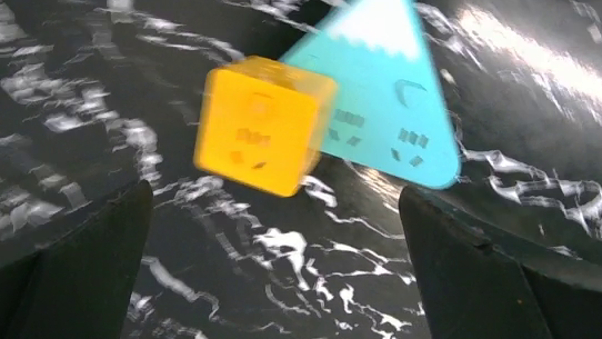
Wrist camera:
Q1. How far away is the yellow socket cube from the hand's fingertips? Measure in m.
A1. 0.087 m

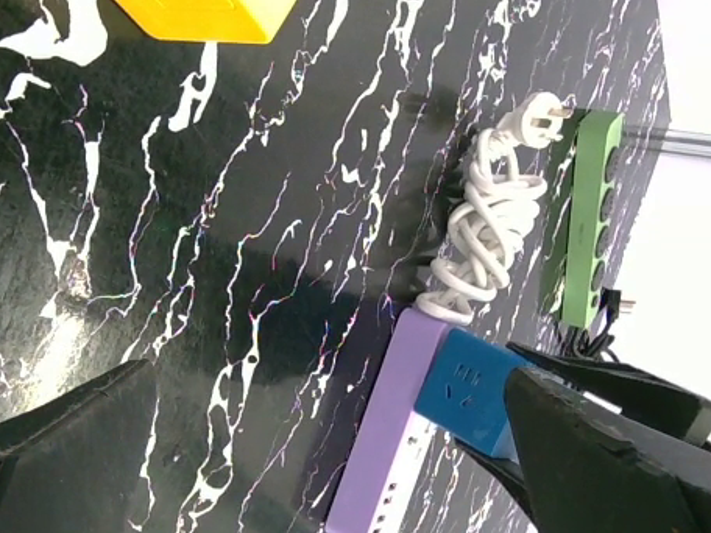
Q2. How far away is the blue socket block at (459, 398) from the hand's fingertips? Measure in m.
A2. 0.229 m

